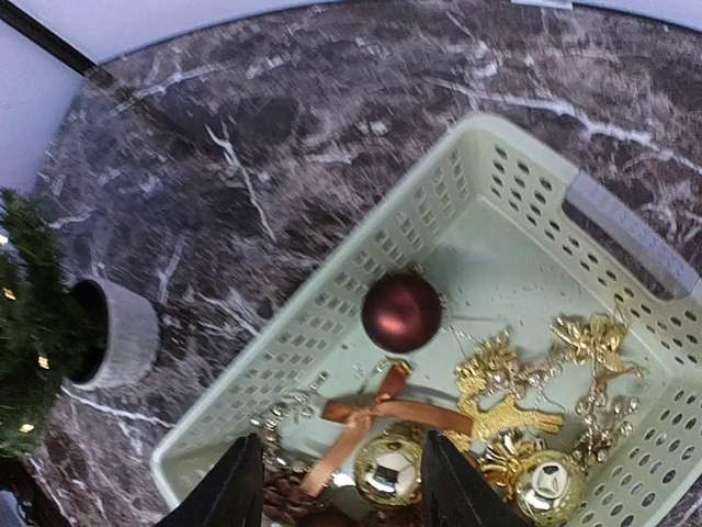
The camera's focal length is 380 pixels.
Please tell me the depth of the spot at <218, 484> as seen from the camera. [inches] 2.7
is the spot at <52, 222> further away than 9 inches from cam Yep
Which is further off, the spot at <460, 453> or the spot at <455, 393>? spot at <455, 393>
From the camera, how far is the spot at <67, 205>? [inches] 17.9
